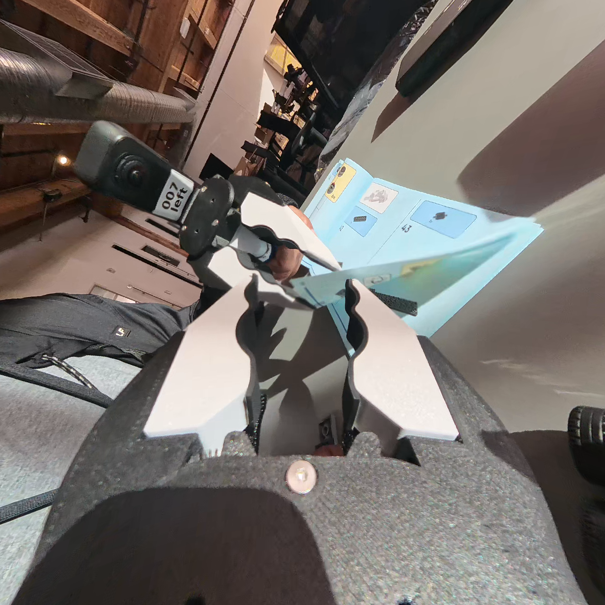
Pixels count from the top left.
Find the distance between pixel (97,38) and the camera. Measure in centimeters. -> 322.3 cm from the camera.
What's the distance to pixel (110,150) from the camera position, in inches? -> It's 6.2 in away.
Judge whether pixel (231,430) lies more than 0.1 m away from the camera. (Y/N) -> N
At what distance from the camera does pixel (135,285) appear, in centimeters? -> Approximately 459.4 cm.
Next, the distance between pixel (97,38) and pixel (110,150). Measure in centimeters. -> The distance is about 511.7 cm.
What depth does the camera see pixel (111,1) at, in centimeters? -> I'd say 354.6 cm.
